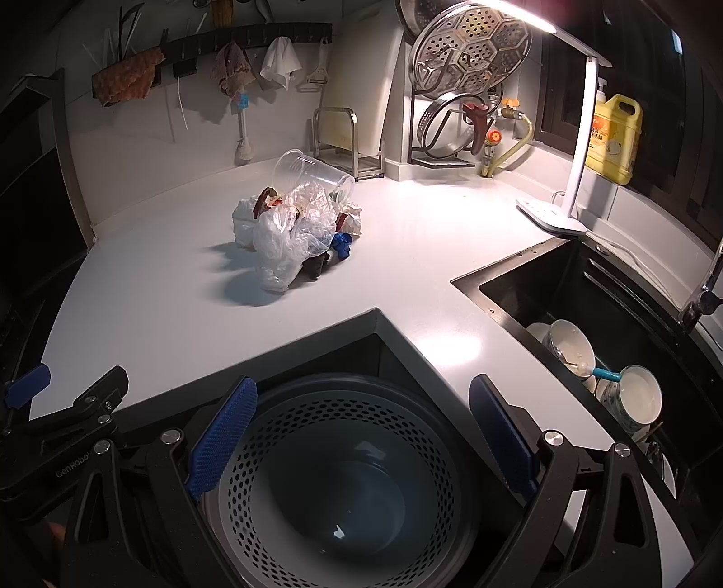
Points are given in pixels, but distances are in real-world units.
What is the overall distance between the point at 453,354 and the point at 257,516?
0.31 m

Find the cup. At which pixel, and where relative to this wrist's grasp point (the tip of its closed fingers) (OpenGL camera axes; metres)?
[312, 174], offset (-0.064, 0.203, -0.185)

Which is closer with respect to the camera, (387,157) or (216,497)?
(216,497)

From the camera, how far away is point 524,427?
0.242 ft

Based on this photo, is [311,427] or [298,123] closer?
[311,427]

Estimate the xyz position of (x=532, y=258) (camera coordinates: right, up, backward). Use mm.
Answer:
(252, 74, -354)

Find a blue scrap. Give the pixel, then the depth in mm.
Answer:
(341,240), 306 mm

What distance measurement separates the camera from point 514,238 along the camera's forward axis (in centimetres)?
39.7

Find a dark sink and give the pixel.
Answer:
(610, 326)

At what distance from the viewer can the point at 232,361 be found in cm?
22.2

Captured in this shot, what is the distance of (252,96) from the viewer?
1.634ft

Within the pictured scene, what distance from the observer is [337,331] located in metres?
0.26

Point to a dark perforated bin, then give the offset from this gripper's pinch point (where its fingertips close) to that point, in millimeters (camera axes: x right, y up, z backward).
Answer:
(344, 480), offset (-33, -247, -269)

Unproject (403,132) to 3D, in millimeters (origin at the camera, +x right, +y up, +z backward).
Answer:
(86, 379, -507)

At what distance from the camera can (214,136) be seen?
51.6 cm

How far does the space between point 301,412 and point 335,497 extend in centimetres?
19.9

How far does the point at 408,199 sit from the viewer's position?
0.49 metres

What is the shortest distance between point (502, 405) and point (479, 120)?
55.0cm

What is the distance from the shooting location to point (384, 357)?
1.086 ft

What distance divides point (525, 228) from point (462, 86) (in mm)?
342

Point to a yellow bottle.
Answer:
(615, 136)

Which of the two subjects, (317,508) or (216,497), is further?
(317,508)

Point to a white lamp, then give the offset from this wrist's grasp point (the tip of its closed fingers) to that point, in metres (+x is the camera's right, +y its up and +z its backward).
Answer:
(574,181), offset (0.429, 0.296, -0.270)
